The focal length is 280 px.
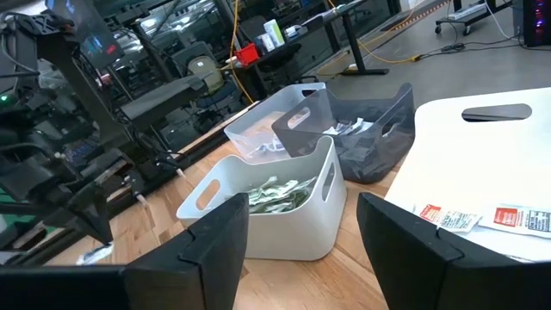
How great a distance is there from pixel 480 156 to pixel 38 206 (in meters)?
0.540

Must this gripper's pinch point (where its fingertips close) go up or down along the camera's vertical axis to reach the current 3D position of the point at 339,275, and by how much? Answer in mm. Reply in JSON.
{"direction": "down", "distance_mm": 104}

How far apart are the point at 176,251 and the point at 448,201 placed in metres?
0.306

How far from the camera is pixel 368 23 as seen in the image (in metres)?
4.883

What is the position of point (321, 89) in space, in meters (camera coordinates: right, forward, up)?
(0.079, 0.534, 0.125)

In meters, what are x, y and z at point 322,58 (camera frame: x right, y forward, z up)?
(0.760, 5.029, 1.742)

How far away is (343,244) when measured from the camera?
1.032 feet

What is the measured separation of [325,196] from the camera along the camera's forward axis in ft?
1.044

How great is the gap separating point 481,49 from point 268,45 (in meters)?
2.056

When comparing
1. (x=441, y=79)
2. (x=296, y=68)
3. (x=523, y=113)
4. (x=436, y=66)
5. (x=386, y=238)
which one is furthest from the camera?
(x=296, y=68)

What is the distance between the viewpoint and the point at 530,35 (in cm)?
227.1

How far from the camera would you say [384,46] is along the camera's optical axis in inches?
159.98

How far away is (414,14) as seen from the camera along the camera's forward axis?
4.557m

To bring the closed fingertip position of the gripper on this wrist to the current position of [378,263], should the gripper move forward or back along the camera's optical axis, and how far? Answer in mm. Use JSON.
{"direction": "back", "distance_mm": 21}

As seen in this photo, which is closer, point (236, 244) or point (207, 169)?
point (236, 244)

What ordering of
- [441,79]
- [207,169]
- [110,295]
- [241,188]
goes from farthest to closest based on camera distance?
1. [441,79]
2. [207,169]
3. [241,188]
4. [110,295]

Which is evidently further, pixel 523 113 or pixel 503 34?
pixel 503 34

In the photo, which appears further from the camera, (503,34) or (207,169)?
(503,34)

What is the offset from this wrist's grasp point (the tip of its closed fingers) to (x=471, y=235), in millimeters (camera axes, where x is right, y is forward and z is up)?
(163, 142, -54)

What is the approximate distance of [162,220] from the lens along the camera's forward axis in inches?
21.67

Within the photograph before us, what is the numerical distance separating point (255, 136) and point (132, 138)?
0.290 meters

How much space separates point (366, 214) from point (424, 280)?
3.2 centimetres

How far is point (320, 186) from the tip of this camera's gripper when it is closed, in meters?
0.190

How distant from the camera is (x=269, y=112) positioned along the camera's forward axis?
65.4 centimetres

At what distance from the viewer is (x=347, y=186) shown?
39.7 centimetres

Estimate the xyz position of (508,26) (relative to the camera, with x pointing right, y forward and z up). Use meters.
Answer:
(2.346, 2.844, 1.331)
